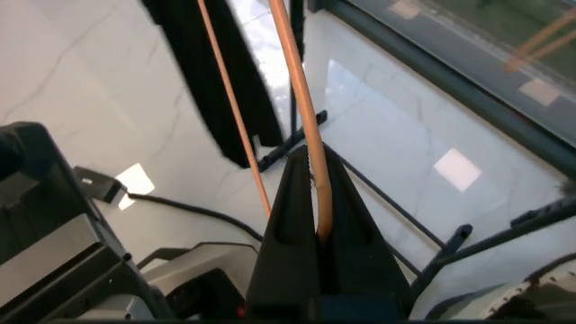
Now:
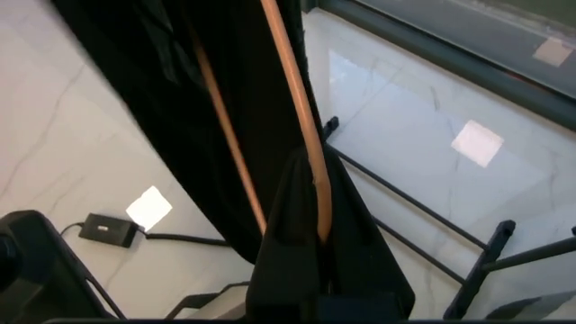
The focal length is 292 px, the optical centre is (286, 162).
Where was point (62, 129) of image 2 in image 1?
[61, 83]
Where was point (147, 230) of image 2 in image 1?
[129, 190]
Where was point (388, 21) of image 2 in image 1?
[388, 31]
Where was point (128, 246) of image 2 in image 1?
[109, 201]
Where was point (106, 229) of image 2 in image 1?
[90, 182]
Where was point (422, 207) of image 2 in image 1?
[392, 203]
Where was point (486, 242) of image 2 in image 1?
[444, 242]
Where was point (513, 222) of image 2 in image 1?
[471, 227]
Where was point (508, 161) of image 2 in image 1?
[475, 173]
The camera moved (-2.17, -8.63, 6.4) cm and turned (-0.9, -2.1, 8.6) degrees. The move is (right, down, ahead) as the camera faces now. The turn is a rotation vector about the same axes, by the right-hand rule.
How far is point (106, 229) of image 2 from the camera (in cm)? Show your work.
In image 1: (90, 182)
Lens distortion: small
Without the rotation = (90, 182) rotated by (0.9, 2.1, -8.6) degrees = (110, 205)
Parallax in y = 205 - 229 = -24 px
Pixels from centre = 205 - 162 = 43 px
Depth = (focal length * move down - pixels from centre * move ahead) / parallax = (292 * (-8.63) - 43 * 6.4) / (-24) = (-2519.96 - 275.2) / (-24) = -2795.16 / (-24) = 116.5 cm
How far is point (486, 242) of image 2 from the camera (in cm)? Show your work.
In image 1: (444, 242)
Lens distortion: small
Without the rotation = (444, 242) rotated by (0.9, 2.1, -8.6) degrees = (468, 213)
Parallax in y = 213 - 242 = -29 px
Pixels from centre = 213 - 162 = 51 px
Depth = (focal length * move down - pixels from centre * move ahead) / parallax = (292 * (-8.63) - 51 * 6.4) / (-29) = (-2519.96 - 326.4) / (-29) = -2846.36 / (-29) = 98.2 cm
